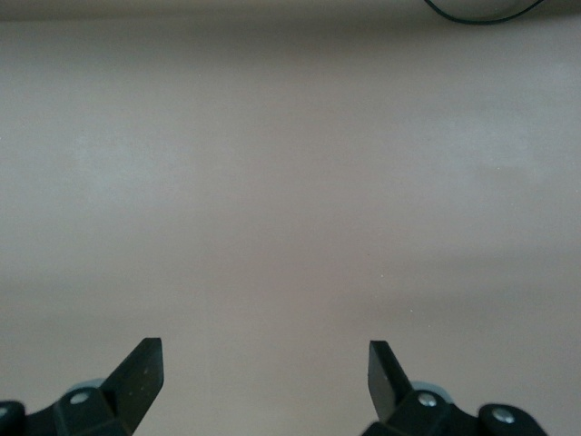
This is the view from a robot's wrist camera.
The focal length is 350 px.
Q: What is the distance between the point at 497,387 and the point at 410,132, measured point to point? [cm] Roughly is fine. Spell it out.
A: forty-six centimetres
Q: distance from camera to the point at 244,356? [cm] Roughly is fine. Spell it out.
A: sixty centimetres
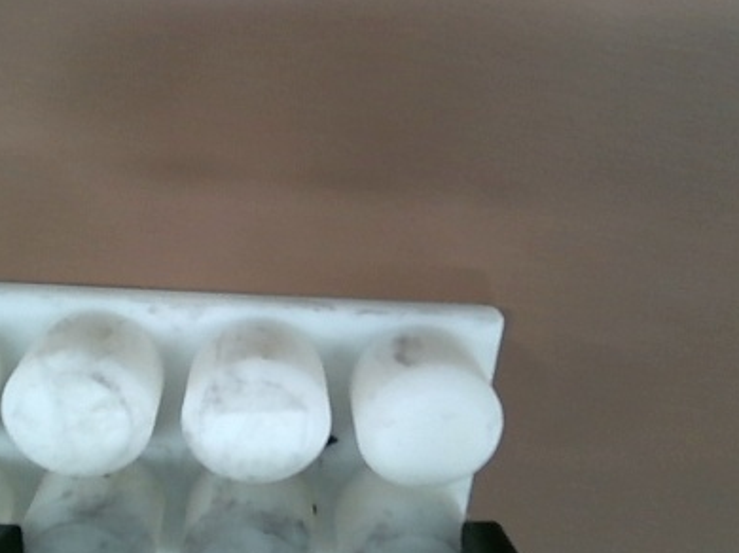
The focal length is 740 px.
Q: What is the distance between the point at 440,264 and the point at 55,218, measured point to point? [cm] Roughly is fine. Spell it out.
A: seven centimetres
Q: distance from camera to the point at 468,169? [cm] Roughly is fine. Spell it out.
A: fourteen centimetres
